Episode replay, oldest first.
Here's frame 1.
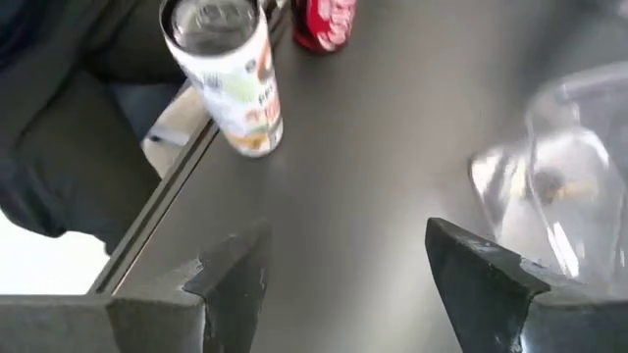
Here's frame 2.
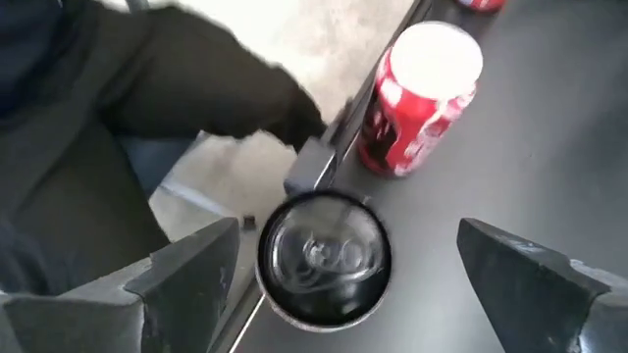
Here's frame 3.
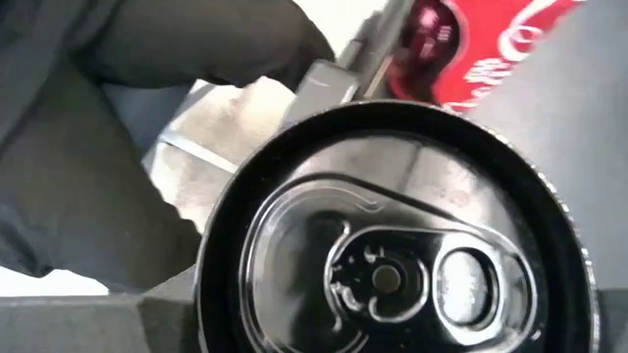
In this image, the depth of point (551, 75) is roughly 217 mm.
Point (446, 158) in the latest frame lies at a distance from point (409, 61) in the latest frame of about 104 mm.
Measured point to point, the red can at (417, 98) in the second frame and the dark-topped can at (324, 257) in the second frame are 120 mm apart.
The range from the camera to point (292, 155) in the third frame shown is 92 mm.
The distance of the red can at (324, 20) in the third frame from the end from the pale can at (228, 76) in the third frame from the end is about 159 mm.
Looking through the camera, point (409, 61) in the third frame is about 174 mm away.
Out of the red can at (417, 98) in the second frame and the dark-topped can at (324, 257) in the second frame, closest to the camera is the dark-topped can.
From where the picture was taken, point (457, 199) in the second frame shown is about 294 mm away.
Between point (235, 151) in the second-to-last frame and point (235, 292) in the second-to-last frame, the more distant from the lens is point (235, 151) in the second-to-last frame.
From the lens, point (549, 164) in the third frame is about 204 mm away.
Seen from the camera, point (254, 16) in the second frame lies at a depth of 1392 mm.
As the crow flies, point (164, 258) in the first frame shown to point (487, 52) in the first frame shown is 401 mm.
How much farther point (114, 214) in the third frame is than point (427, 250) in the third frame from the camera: 337 mm.
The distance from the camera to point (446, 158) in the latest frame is 89 mm.
